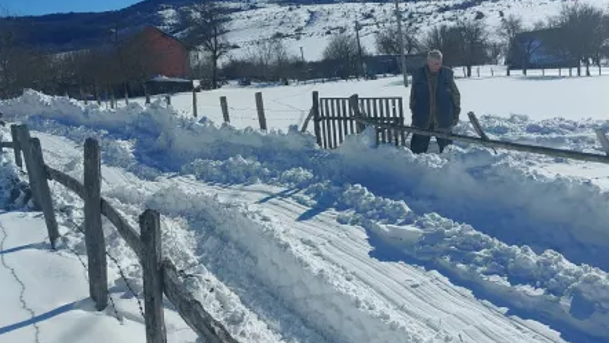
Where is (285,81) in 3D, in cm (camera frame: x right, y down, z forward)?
(-178, -866, 5764)

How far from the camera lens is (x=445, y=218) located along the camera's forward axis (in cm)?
746

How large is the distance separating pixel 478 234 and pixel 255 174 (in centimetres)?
514

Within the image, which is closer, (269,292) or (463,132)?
(269,292)

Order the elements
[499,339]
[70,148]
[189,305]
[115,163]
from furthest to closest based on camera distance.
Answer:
[70,148] → [115,163] → [499,339] → [189,305]

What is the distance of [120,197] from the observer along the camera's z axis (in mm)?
9779

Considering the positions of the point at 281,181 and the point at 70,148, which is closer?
the point at 281,181

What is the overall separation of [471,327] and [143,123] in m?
14.8

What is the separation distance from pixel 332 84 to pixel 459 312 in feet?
138

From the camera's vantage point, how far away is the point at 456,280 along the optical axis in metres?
5.87

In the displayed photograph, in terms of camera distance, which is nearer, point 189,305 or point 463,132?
point 189,305

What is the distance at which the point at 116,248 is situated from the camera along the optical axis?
701 centimetres

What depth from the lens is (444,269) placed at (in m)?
6.14

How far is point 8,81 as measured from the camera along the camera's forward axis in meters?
50.6

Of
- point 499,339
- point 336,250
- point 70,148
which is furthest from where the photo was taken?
point 70,148

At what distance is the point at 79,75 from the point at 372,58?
34097 mm

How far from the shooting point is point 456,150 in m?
9.11

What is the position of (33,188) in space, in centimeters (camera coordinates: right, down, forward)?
(-369, 23, 820)

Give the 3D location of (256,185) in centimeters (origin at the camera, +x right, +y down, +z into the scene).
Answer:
(-81, 24, 1023)

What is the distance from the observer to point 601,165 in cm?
1090

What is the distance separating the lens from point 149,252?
320 centimetres

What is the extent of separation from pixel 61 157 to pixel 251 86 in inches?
1668

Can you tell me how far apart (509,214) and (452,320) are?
2.75 metres
